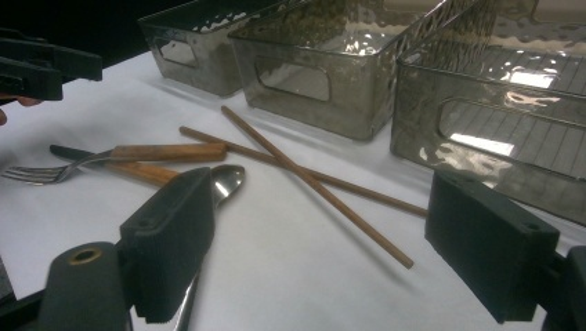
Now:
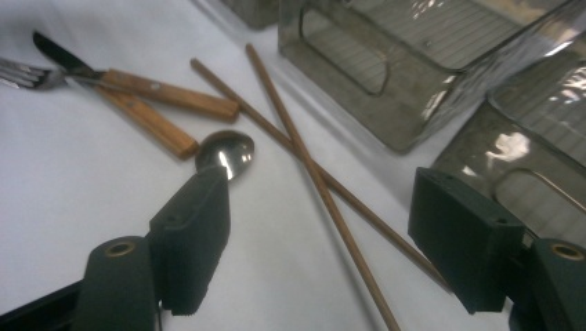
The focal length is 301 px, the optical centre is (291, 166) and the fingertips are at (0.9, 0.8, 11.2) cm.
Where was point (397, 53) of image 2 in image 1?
[329, 62]
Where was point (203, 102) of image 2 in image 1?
[195, 149]
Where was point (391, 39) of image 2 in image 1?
[322, 54]
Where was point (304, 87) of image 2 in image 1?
[275, 122]
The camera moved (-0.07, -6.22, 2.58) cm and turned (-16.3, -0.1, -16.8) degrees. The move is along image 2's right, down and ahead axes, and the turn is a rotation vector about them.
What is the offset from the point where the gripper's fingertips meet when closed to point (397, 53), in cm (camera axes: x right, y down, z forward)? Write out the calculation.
Same point in image 1: (329, 62)
Lens distortion: small
Corrected for the turn = (329, 62) rotated by (16.3, 0.1, 16.8) degrees = (382, -27)
Disparity in y = -27 - 53 = -80 px
Pixels from centre = -27 - 166 = -193 px
Depth = (focal length * move down - pixels from centre * move ahead) / disparity = (301 * (-6.22) - (-193) * 2.58) / (-80) = (-1872.22 - (-497.94)) / (-80) = -1374.28 / (-80) = 17.2 cm
Right of the camera = (x - centre x) * depth / focal length = (397 - 291) * 17.2 / 301 = 6.1 cm
Down from the camera = (y - centre y) * depth / focal length = (53 - 166) * 17.2 / 301 = -6.5 cm
From the fingertips = (right, down, depth) - fingertips = (6.1, -6.5, 17.2) - (0.9, 0.8, 11.2) = (5.2, -7.3, 6.0) cm
Between the fingers? no
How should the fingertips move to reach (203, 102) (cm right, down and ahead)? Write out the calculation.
Same point in image 1: (195, 149)
Lens distortion: small
Corrected for the turn = (195, 149) rotated by (16.3, 0.1, 16.8) degrees = (211, 31)
Disparity in y = 31 - 102 = -71 px
Pixels from centre = 31 - 166 = -135 px
Depth = (focal length * move down - pixels from centre * move ahead) / disparity = (301 * (-6.22) - (-135) * 2.58) / (-71) = (-1872.22 - (-348.3)) / (-71) = -1523.92 / (-71) = 21.5 cm
Right of the camera = (x - centre x) * depth / focal length = (203 - 291) * 21.5 / 301 = -6.3 cm
Down from the camera = (y - centre y) * depth / focal length = (102 - 166) * 21.5 / 301 = -4.6 cm
From the fingertips = (right, down, depth) - fingertips = (-6.3, -4.6, 21.5) - (0.9, 0.8, 11.2) = (-7.2, -5.4, 10.3) cm
Between the fingers? no
